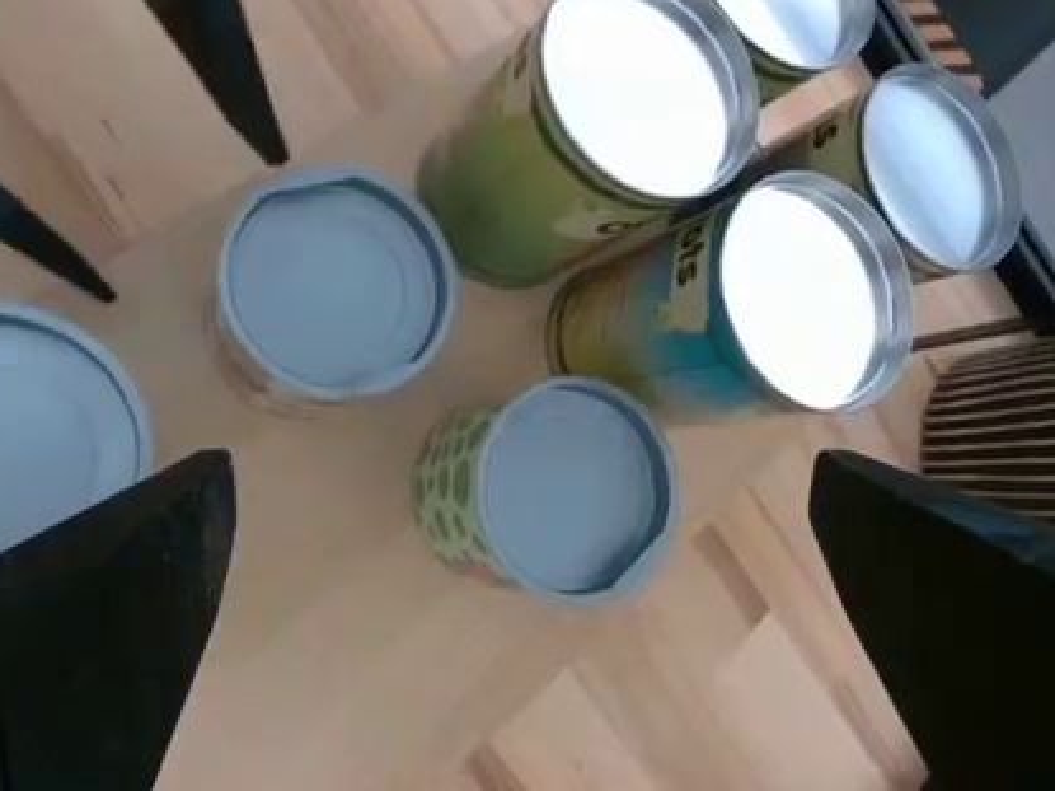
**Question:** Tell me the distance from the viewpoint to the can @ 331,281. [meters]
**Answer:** 0.219 meters

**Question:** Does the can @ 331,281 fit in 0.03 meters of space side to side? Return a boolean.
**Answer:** false

